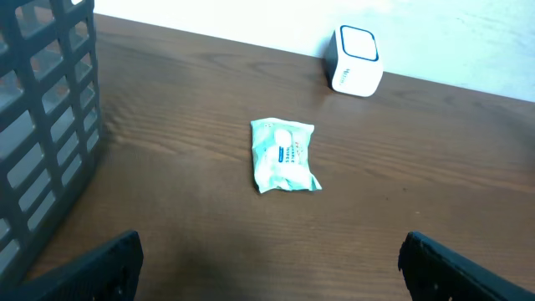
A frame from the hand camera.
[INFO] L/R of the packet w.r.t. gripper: Right.
